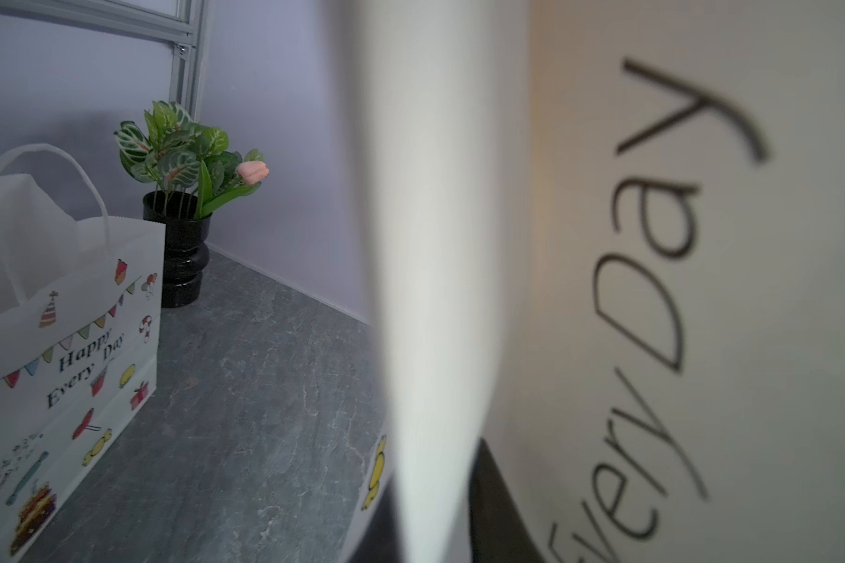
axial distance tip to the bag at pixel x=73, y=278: 17 centimeters
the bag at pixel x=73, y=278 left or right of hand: Left
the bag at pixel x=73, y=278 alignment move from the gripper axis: Left 31 centimeters, down 3 centimeters
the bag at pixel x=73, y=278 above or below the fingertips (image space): Above
